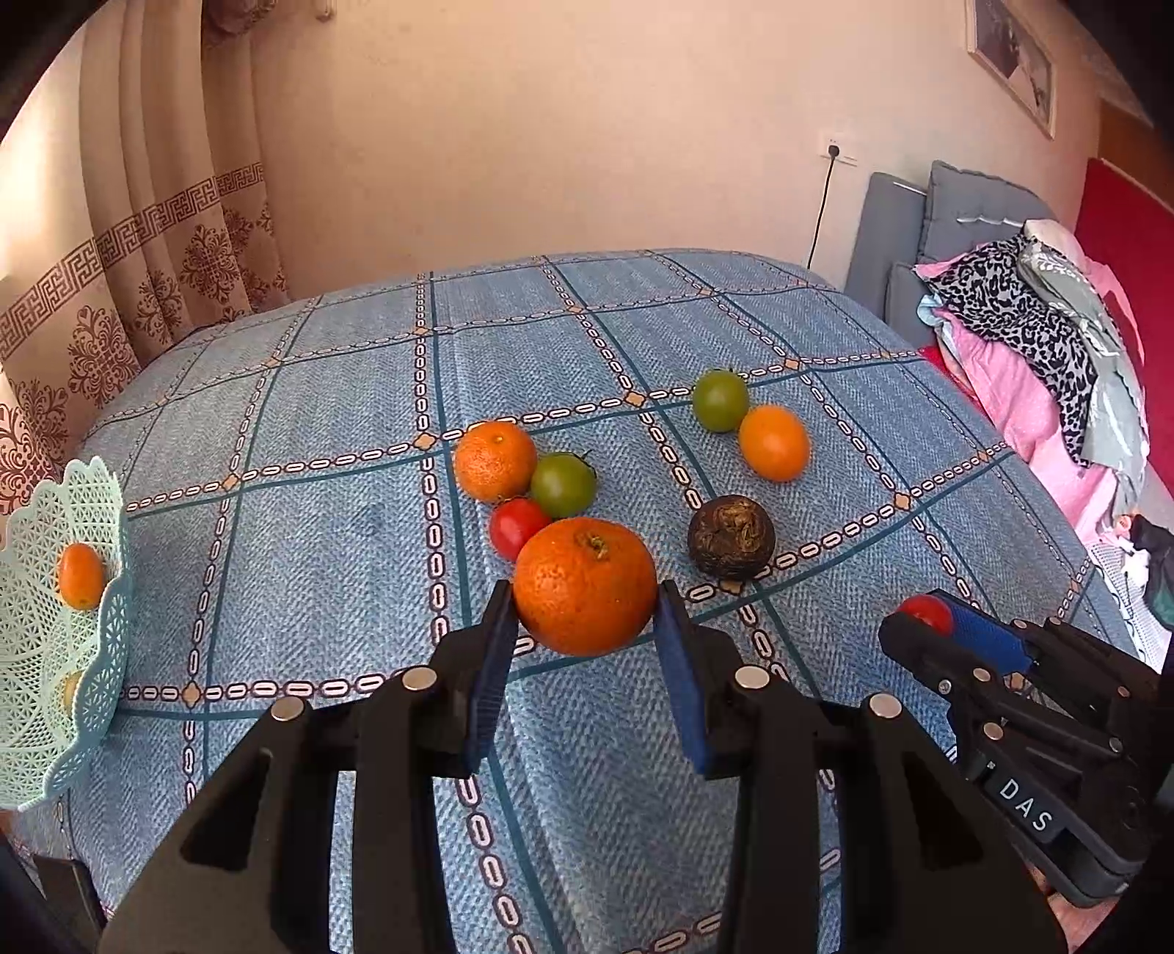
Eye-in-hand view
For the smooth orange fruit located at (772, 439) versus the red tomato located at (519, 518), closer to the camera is the red tomato.
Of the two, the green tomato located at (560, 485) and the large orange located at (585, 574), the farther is the green tomato.
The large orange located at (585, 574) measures 4 centimetres across.
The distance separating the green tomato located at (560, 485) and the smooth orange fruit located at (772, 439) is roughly 11 centimetres.
